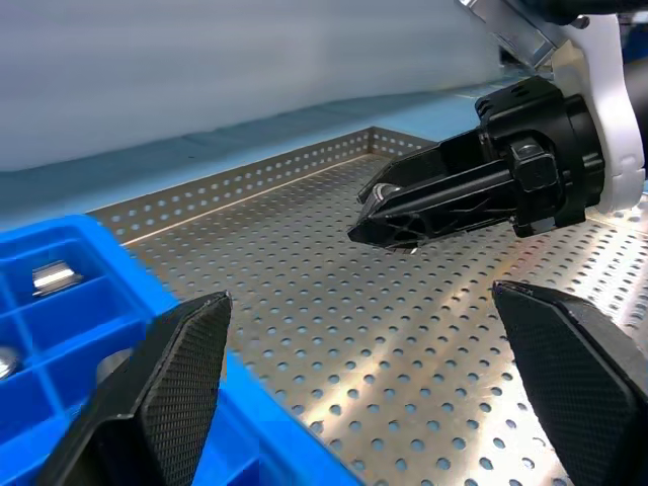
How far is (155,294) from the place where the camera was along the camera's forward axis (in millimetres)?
218

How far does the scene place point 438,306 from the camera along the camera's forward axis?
0.312 meters

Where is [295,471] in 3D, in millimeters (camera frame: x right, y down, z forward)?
(-11, 77, 135)

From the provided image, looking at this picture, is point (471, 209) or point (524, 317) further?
point (471, 209)

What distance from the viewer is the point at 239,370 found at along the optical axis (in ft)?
0.556

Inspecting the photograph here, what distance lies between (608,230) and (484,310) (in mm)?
197

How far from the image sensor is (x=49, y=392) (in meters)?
0.192

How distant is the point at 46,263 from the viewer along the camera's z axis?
273mm

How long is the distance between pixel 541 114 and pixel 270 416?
152mm

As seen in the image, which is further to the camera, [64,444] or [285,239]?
[285,239]

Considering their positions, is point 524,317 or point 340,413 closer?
point 524,317

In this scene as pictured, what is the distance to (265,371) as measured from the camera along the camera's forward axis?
0.831 ft

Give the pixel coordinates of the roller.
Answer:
(384, 189)

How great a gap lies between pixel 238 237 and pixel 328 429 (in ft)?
0.739

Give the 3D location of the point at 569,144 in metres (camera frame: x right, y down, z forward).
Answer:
(0.088, -0.037, 0.142)

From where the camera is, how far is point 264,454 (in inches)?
5.90

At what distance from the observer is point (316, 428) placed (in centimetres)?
22.3

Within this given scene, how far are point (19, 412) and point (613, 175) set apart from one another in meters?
0.283
